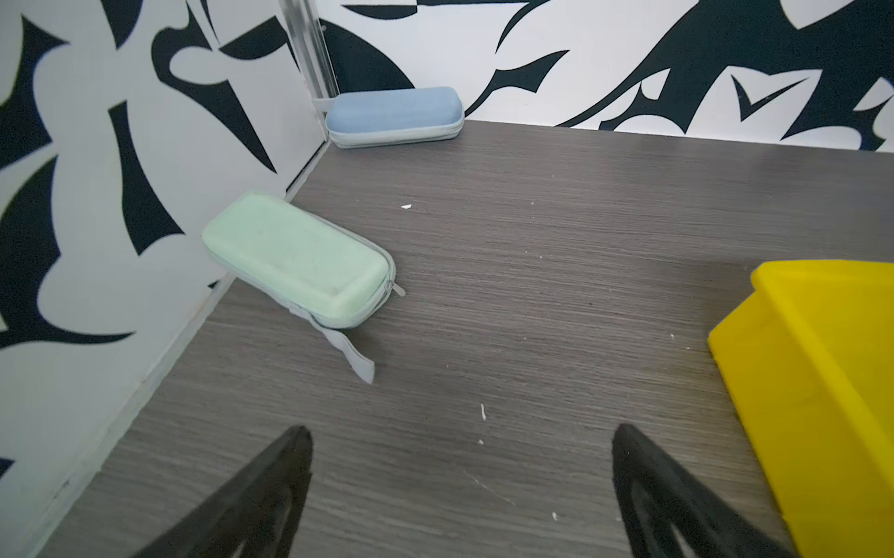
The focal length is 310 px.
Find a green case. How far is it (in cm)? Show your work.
Position in the image: (294, 256)
Opposite edges: (286, 308), (348, 230)
Apparent size = √((348 - 286)² + (308 - 230)²) = 100 px
Physical size ≈ 7.7 cm
Depth = focal length × physical size / apparent size = 310 × 7.7 / 100 = 23.9 cm
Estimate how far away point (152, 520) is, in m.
0.187
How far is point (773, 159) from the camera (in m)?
0.401
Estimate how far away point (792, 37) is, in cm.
37.4
